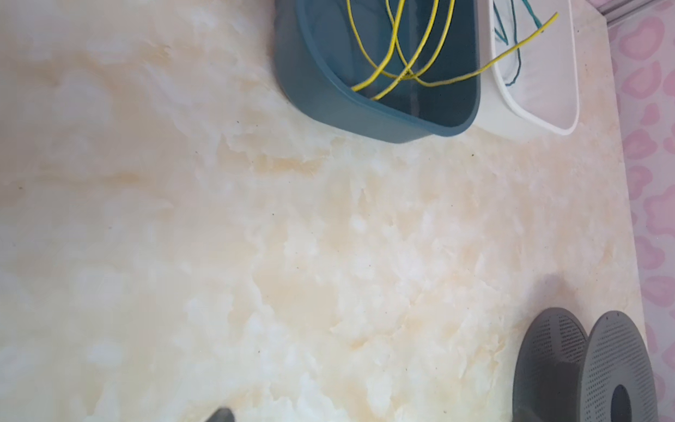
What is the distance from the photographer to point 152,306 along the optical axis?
0.21m

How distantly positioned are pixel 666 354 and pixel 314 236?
0.73m

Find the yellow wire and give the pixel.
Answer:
(403,74)

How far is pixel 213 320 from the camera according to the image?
224mm

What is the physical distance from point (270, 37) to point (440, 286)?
237 mm

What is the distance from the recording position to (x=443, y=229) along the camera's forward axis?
34.1cm

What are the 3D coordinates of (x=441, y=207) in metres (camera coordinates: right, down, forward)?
(0.101, -0.003, 0.344)

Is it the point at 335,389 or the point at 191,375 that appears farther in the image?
the point at 335,389

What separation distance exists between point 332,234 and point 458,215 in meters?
0.15

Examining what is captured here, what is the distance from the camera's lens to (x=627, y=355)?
378 millimetres

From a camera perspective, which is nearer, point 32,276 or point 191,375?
point 32,276

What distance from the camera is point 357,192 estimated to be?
0.29 metres

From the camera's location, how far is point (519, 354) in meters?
0.38

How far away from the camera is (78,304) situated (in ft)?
0.63

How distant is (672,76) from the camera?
0.61 m

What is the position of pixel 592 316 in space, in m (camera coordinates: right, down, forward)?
(0.360, 0.139, 0.481)

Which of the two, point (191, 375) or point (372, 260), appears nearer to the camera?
point (191, 375)

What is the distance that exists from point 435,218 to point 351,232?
96 mm
